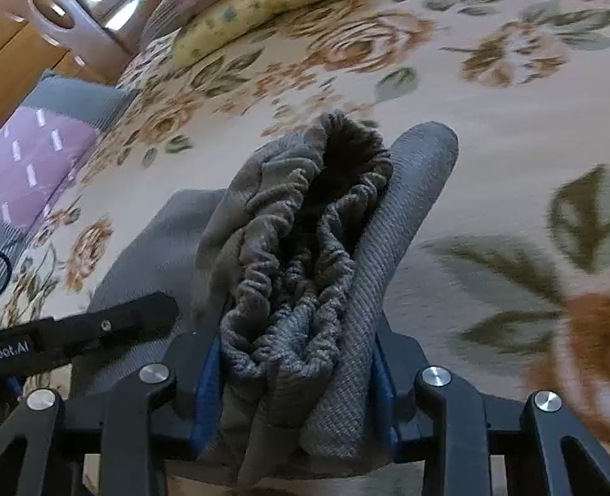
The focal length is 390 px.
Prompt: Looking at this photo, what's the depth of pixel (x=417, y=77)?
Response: approx. 0.308 m

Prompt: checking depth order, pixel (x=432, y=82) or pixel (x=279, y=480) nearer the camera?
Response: pixel (x=279, y=480)

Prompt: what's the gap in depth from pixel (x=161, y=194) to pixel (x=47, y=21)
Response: approx. 0.406 m

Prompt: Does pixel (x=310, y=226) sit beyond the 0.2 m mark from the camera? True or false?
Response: false

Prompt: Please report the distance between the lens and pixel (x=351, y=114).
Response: approx. 0.331 m

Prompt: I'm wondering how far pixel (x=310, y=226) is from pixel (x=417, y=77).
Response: approx. 0.255 m

